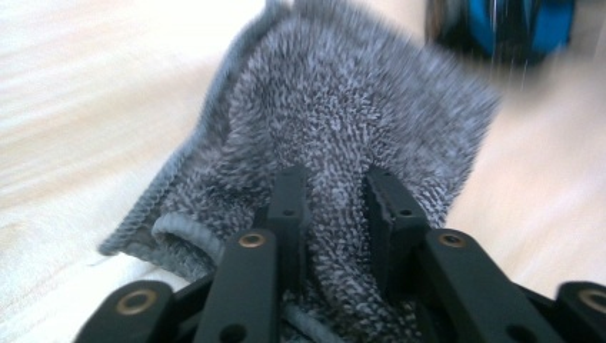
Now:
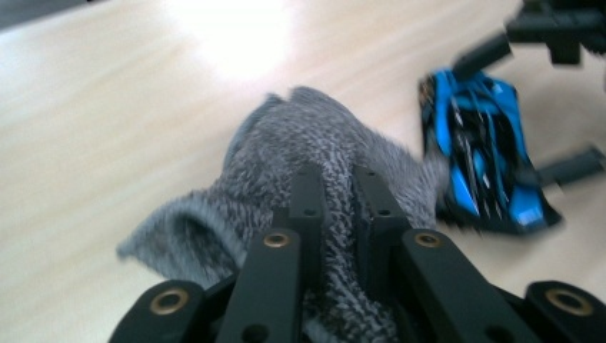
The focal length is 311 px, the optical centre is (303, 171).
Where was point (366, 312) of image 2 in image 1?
moved
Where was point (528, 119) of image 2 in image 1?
out of view
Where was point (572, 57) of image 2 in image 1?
moved
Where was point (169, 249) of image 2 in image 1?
moved
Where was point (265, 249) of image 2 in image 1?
on the gripper
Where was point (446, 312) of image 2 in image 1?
on the gripper
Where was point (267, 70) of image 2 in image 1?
out of view
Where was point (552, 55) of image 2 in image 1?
out of view
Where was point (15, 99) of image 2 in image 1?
out of view
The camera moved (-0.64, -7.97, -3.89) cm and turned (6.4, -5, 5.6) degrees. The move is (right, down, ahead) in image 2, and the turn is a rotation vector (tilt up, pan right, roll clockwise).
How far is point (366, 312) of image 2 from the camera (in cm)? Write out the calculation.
Same point in image 1: it moved, so can't triangulate
Estimated depth: about 8.3 cm
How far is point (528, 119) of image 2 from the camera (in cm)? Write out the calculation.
Same point in image 1: out of view, so can't triangulate
Estimated depth: about 25.2 cm
